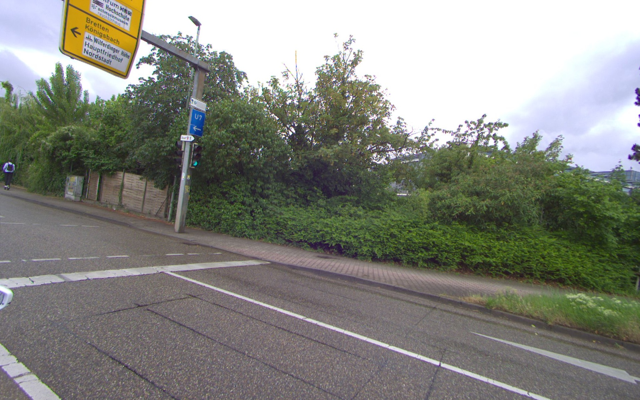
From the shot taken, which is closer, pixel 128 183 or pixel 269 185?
pixel 269 185

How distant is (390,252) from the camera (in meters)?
11.9

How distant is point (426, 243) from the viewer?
11642 mm

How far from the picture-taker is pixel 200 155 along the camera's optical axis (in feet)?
40.0

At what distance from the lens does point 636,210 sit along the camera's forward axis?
1195 cm

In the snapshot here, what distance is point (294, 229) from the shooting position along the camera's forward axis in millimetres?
12488

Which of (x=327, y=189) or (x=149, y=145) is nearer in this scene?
(x=149, y=145)

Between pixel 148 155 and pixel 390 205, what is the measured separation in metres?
9.99

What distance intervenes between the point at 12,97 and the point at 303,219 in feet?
97.6

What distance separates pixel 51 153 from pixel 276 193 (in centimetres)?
1390

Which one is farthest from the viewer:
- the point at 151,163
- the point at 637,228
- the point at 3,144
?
the point at 3,144

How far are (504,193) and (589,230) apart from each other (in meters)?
4.02

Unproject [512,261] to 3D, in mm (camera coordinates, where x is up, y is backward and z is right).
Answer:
(-1771, -11449, 6656)

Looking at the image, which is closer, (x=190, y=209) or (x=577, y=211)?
(x=577, y=211)

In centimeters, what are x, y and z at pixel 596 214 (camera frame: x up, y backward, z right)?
(-17, -1059, 887)

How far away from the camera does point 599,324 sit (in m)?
5.86

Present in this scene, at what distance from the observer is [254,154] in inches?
518

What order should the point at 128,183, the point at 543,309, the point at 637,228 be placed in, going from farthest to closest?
the point at 128,183 → the point at 637,228 → the point at 543,309

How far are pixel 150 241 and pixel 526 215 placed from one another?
12.2 meters

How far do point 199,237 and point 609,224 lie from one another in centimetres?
1372

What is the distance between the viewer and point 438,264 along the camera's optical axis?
39.4ft

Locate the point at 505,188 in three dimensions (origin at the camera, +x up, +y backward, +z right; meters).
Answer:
(0.70, -11.93, 6.67)

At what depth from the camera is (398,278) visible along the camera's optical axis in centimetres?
891
